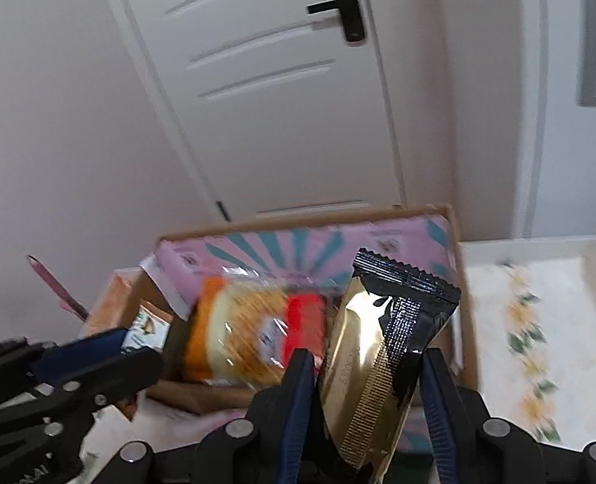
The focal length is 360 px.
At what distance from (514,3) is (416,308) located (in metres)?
0.266

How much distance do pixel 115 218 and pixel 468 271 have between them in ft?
3.463

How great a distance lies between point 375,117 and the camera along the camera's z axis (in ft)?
3.618

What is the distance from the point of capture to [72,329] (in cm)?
84.5

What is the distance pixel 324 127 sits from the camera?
1174 mm

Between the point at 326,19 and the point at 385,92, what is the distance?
11.80 inches

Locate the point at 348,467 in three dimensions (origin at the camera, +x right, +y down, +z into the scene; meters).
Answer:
(0.014, 0.075, 0.103)

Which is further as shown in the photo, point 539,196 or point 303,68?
point 303,68

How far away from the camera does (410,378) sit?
0.108m

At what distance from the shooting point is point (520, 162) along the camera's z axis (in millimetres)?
287

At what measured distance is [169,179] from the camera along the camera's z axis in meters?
1.306

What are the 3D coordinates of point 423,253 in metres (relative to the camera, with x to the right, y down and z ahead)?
(0.116, 0.010, 0.322)

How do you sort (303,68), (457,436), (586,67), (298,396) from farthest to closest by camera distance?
(303,68) > (586,67) > (298,396) > (457,436)

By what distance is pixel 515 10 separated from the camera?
0.206 metres

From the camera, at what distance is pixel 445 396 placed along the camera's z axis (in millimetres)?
81

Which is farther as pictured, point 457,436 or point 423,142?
point 423,142

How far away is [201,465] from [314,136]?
1.217 meters

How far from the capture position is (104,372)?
0.129 metres

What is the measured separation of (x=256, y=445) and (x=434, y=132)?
3.892ft

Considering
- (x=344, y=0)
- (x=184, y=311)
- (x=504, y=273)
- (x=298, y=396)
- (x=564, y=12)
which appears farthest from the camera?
(x=344, y=0)

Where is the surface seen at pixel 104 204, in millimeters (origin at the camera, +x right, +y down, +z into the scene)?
(-613, -125, 1016)

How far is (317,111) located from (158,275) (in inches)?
35.85

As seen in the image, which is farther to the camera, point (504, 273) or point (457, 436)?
point (504, 273)
